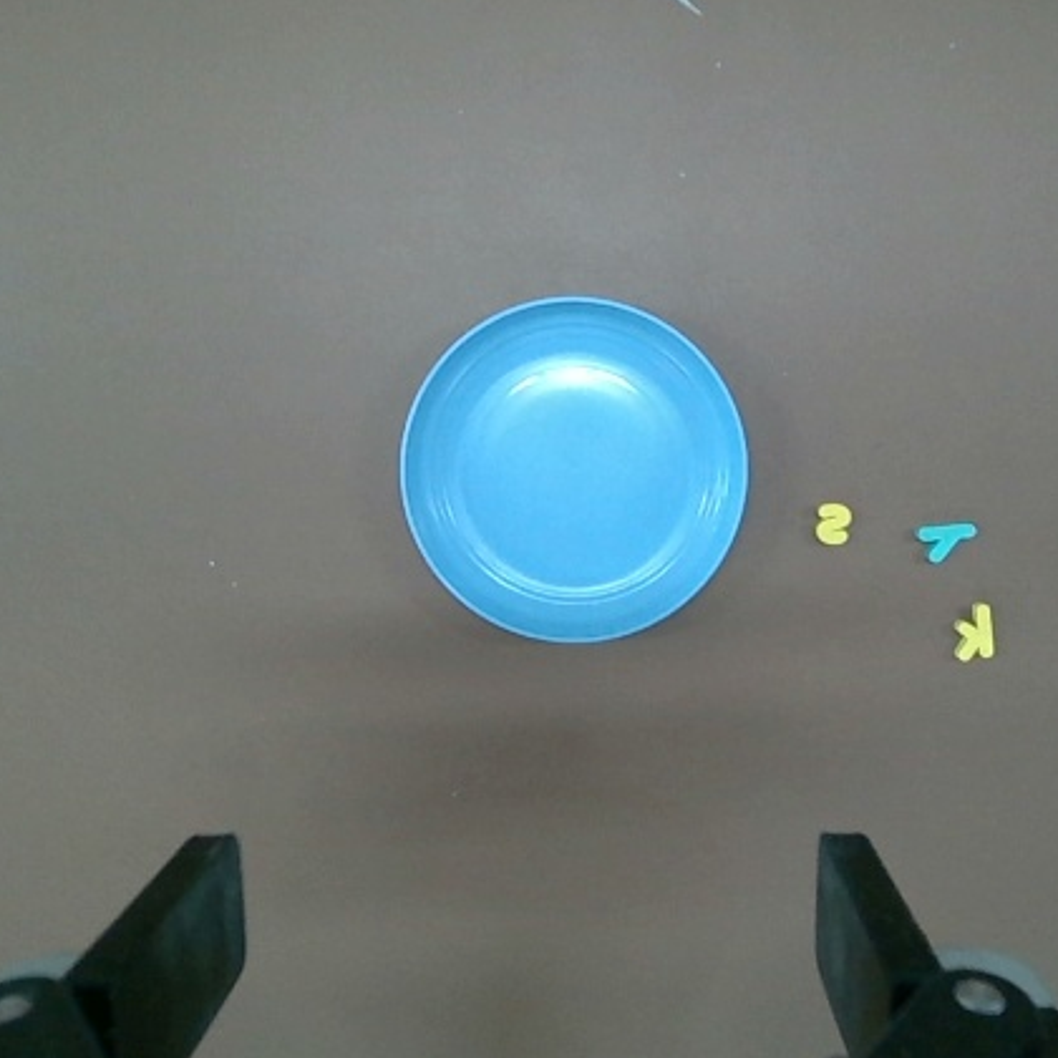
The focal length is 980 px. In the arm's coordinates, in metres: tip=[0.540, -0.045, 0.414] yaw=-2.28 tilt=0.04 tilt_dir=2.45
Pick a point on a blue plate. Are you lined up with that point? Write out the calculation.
Blue plate: pixel (573, 439)
Spot straight below the gripper: (577, 504)
Error right in the image ~ -0.001 m
Error up in the image ~ 0.038 m
Image right, in the arm's axes = (cos(yaw), sin(yaw)) = (cos(-2.28), sin(-2.28)) = (-0.651, -0.759)
Image up, in the arm's axes = (-sin(yaw), cos(yaw)) = (0.759, -0.651)
Move = error right * image right + error up * image up = -0.001 * (-0.651, -0.759) + 0.038 * (0.759, -0.651) = (0.029, -0.024) m
Target = tip + move = (0.540, -0.045) + (0.029, -0.024) = (0.569, -0.069) m
Length of the move = sqrt(0.029**2 + (-0.024)**2) = 0.038 m
Lined up (within 0.02 m)? 0.038 >= 0.02, so no
